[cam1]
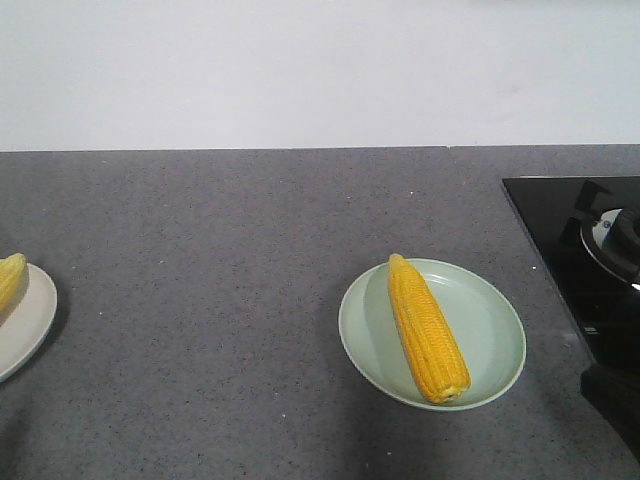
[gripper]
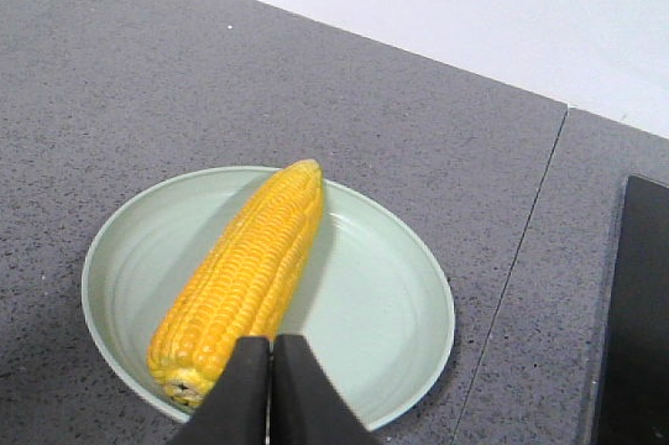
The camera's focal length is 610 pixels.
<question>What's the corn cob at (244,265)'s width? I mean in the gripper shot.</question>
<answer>I'd put it at 4.8 cm.</answer>
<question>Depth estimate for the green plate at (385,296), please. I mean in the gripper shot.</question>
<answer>I'd estimate 32.7 cm.</answer>
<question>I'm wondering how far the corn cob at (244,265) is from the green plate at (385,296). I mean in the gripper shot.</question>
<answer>Close to 8.3 cm.</answer>
